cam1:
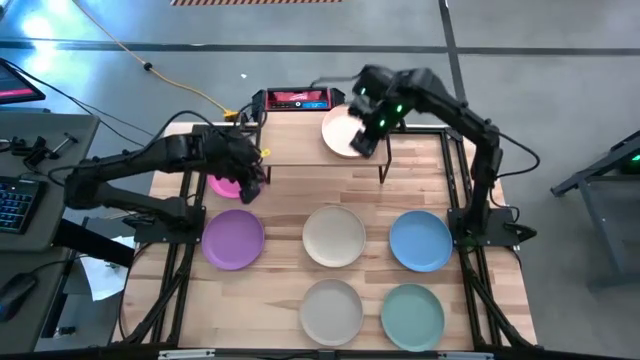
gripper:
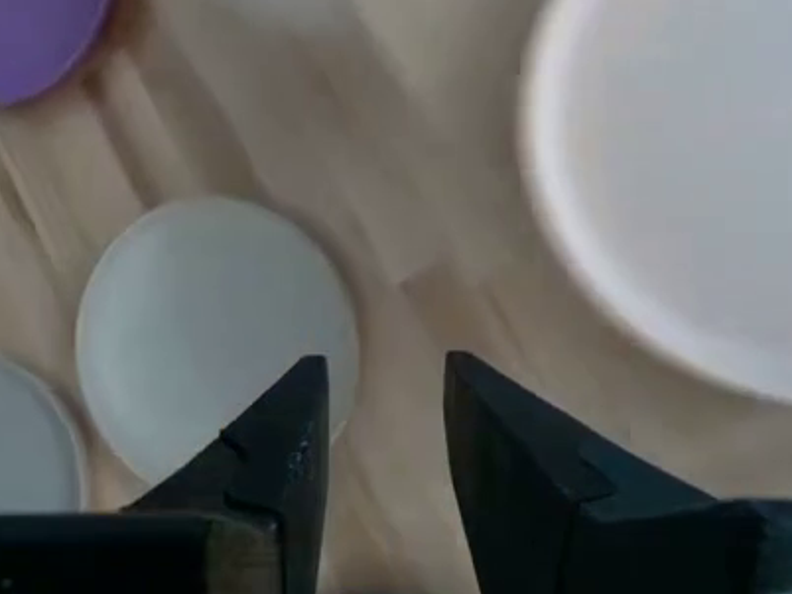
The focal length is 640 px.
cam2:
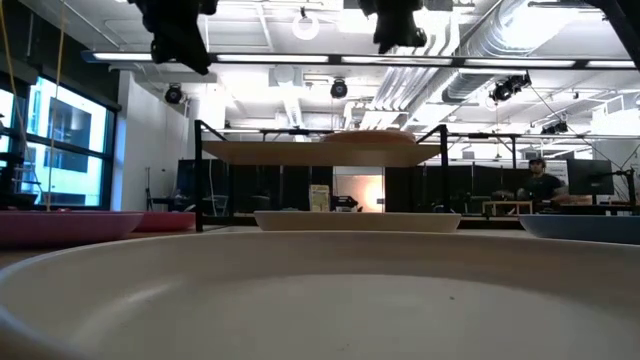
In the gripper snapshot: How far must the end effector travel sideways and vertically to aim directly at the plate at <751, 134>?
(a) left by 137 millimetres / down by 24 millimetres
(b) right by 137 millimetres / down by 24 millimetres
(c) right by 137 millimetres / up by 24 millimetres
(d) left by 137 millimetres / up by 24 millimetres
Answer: c
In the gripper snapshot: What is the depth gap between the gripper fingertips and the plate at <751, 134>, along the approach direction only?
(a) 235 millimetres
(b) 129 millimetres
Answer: b
